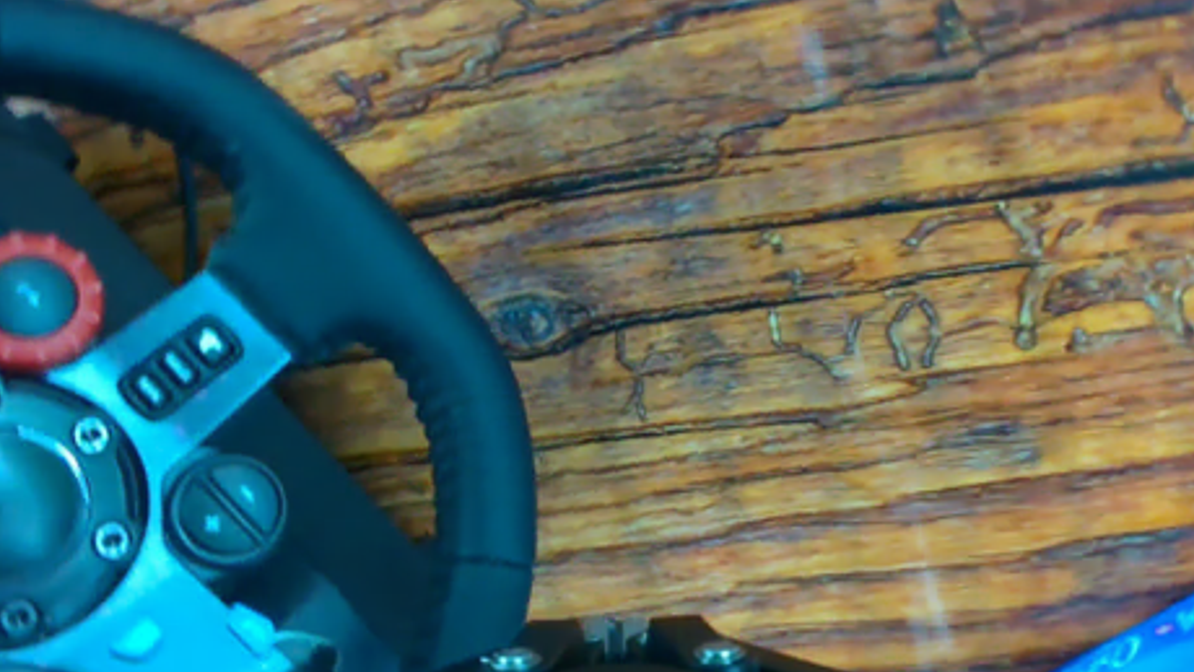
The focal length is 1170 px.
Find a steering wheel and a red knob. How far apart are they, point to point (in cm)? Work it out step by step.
Steering wheel: at (323, 281), depth ≈ 33.3 cm
Red knob: at (29, 284), depth ≈ 30.5 cm
Offset in the image plane ≈ 6.8 cm
Depth offset = 33.3 - 30.5 = 2.8 cm
Straight-line distance = √(offset in the image plane² + depth offset²) = √(6.8² + 2.8²) = 7.4 cm
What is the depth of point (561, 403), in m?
0.445
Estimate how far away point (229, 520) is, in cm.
31.8
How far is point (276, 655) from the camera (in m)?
0.314
